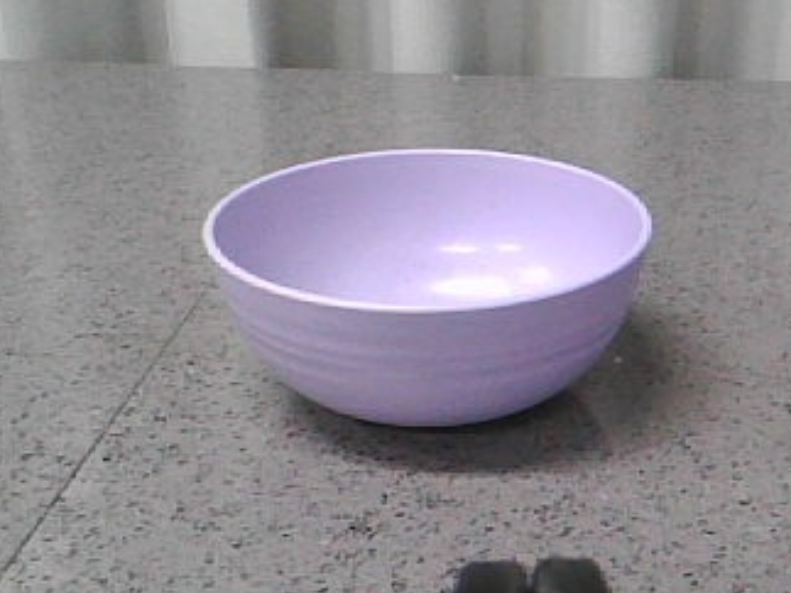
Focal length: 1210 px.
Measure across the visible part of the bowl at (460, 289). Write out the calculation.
Physical size ≈ 11.3 cm
Edges: (224, 289), (633, 289)
Size in pixels = 633 − 224 = 409 px
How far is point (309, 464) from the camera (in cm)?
35.2
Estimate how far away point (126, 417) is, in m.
0.375
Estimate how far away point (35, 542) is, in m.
0.317
